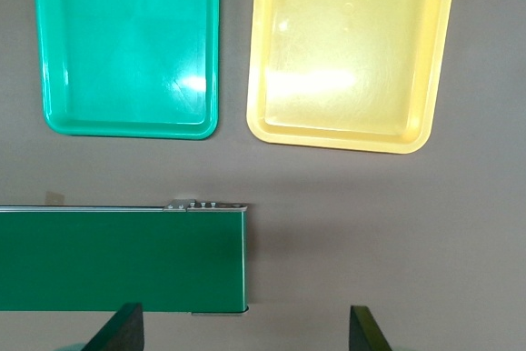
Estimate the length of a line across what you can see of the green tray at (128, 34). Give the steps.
True size: about 25.1 cm
Opposite edges: (40, 52), (217, 52)
Size in the image = 217 - 40 = 177 px
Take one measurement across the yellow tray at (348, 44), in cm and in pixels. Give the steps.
True size: about 26.6 cm
Opposite edges: (252, 47), (441, 60)
Size in the image = sqrt((441 - 252)^2 + (60 - 47)^2) = 189 px
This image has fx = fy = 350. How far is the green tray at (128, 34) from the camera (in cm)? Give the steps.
Distance = focal length * true size / size in the image = 350 * 25.1 / 177 = 49.6 cm
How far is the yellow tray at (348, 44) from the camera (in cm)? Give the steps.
Distance = focal length * true size / size in the image = 350 * 26.6 / 189 = 49.3 cm
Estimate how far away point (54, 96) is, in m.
0.511
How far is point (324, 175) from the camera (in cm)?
54.0
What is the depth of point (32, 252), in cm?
49.1
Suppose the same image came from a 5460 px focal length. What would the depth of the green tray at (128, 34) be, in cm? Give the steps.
Distance = focal length * true size / size in the image = 5460 * 25.1 / 177 = 774.3 cm
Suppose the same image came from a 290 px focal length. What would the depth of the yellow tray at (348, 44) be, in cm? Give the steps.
Distance = focal length * true size / size in the image = 290 * 26.6 / 189 = 40.8 cm
